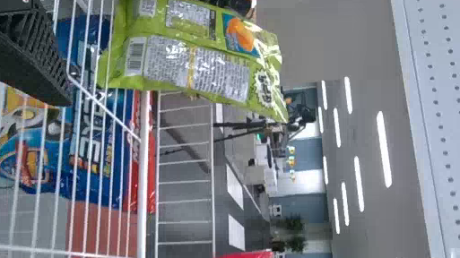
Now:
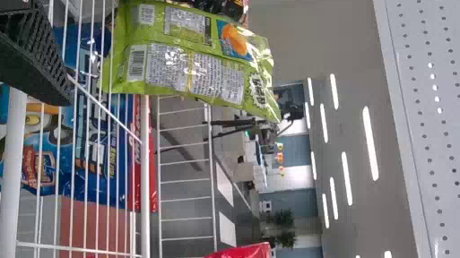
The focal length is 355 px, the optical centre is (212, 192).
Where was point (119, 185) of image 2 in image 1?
[114, 185]
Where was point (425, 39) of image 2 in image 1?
[446, 36]
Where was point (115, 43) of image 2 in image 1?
[114, 36]
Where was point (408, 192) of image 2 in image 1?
[423, 200]
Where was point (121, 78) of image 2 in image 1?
[118, 72]
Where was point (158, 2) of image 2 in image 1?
out of view
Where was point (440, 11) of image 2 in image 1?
out of view
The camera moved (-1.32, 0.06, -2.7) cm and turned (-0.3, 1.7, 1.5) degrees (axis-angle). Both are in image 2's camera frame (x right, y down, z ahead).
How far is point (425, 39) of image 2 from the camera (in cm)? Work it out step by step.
Same point in image 1: (446, 36)
Lens distortion: small
Corrected for the turn = (446, 36) rotated by (0.3, -1.7, -1.5) degrees = (428, 31)
Disparity in y = 31 - 39 = -8 px, too small to triangulate
Depth: about 46.2 cm
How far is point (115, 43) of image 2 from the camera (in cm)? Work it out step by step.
Same point in image 1: (114, 36)
Lens distortion: small
Corrected for the turn = (114, 36) rotated by (0.3, -1.7, -1.5) degrees = (98, 35)
Disparity in x = 98 - 115 = -17 px
Pixels from centre = 98 - 212 = -114 px
Depth = (focal length * move right - pixels from centre * move ahead) / disparity = (355 * (-1.32) - (-114) * (-2.7)) / (-17) = (-468.6 - 307.8) / (-17) = -776.4 / (-17) = 45.7 cm
